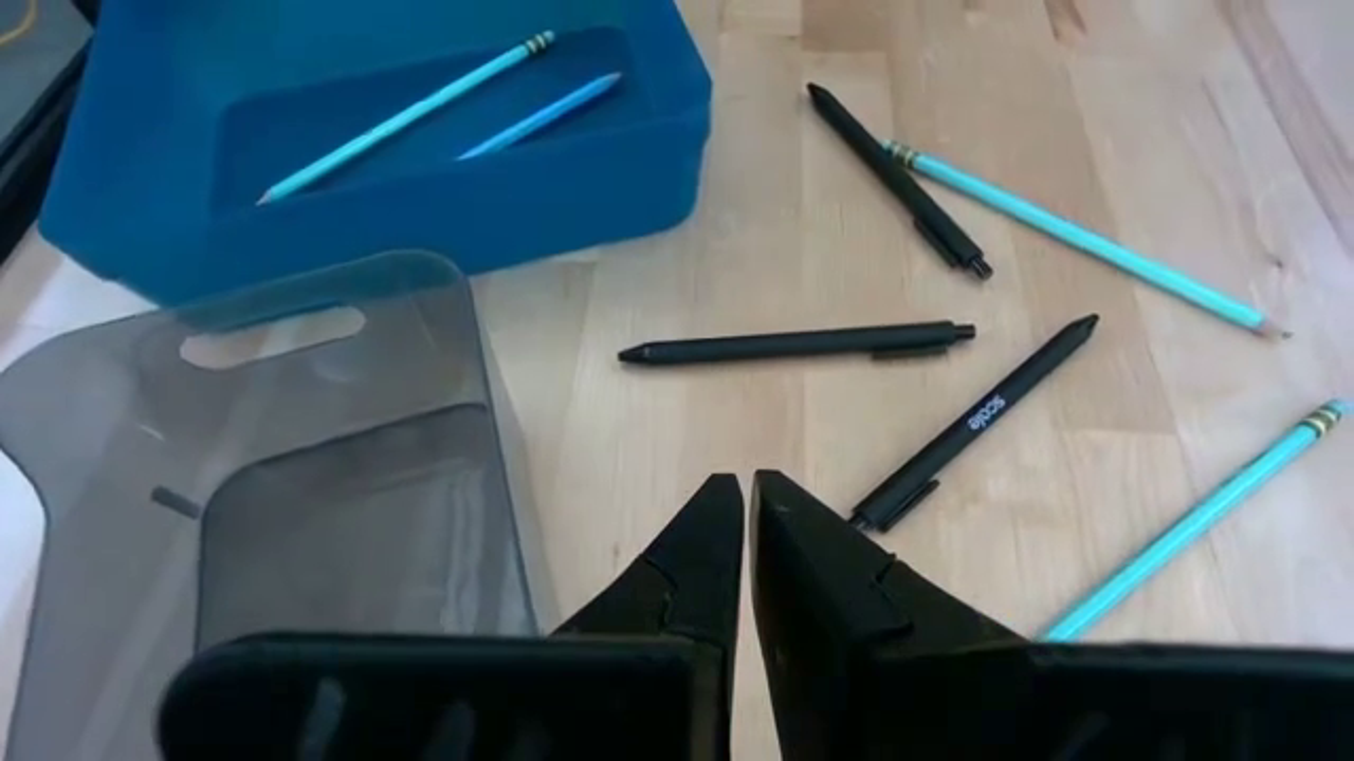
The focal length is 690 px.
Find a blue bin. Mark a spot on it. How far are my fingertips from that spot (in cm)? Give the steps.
Where the fingertips would meet: pixel (746, 507), depth ≈ 11.0 cm
Blue bin: pixel (233, 85), depth ≈ 37.4 cm
Forward = object depth − fingertip depth = 37.4 − 11.0 = 26.4 cm
Right of the fingertips ≈ -25.8 cm
Down from the fingertips ≈ -18.6 cm
Total distance = √(forward² + right² + down²) = √(26.4² + (-25.8)² + (-18.6)²) = 41.3 cm
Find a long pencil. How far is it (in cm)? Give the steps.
Location: (1145, 267)
Opposite edges: (884, 143), (1285, 335)
Size in pixels = √((1285 − 884)² + (335 − 143)²) = 445 px
Real size ≈ 18.7 cm
Depth = focal length × real size ÷ size in pixels = 690 × 18.7 ÷ 445 = 29.0 cm
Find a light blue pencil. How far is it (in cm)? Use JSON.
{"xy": [1211, 510], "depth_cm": 23.8}
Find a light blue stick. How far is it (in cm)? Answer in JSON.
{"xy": [604, 83], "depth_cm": 36.8}
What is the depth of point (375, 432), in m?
0.271
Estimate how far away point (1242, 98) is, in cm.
35.0
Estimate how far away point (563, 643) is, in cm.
3.5
